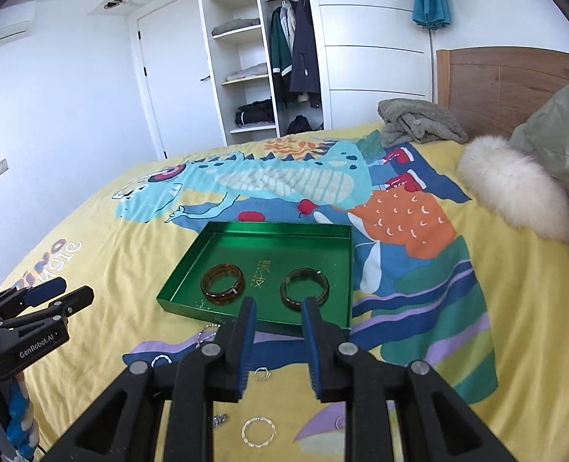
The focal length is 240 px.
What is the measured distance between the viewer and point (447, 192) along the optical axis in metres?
0.401

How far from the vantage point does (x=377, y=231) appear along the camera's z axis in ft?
1.422

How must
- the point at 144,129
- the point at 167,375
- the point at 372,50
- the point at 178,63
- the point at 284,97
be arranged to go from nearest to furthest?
the point at 167,375 < the point at 372,50 < the point at 284,97 < the point at 178,63 < the point at 144,129

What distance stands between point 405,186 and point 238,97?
167.9cm

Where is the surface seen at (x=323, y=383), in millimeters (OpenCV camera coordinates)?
(12, 47, 63)

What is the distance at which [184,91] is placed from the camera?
6.355 feet

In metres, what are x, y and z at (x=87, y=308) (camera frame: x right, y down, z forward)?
(-0.412, 0.159, 0.360)

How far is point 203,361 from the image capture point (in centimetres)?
6.6

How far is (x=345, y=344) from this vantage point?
7.6 centimetres

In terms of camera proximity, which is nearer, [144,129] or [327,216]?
[327,216]

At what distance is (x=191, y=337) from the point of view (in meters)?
0.312

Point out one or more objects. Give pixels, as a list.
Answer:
- twisted silver ring [259,432]
- green tray [204,305]
- dark green bangle [304,284]
- amber bangle [222,284]

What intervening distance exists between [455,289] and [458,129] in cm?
65.1

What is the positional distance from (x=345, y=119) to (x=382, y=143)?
2.560ft

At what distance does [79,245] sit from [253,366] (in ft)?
2.313

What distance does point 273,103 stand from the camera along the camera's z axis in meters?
1.475

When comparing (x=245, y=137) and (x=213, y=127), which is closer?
(x=245, y=137)

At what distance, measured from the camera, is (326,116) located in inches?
55.50
